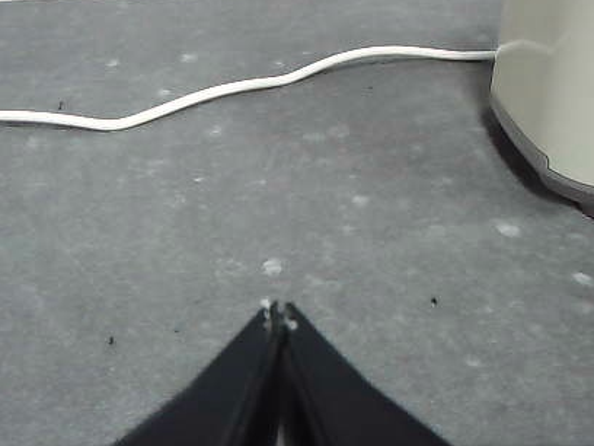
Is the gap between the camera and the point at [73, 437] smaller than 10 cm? No.
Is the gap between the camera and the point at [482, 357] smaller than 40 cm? Yes.
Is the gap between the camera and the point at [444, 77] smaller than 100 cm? Yes.
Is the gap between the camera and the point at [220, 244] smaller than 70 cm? Yes.
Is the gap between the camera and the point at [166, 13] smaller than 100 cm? Yes.
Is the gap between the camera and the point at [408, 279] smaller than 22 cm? No.
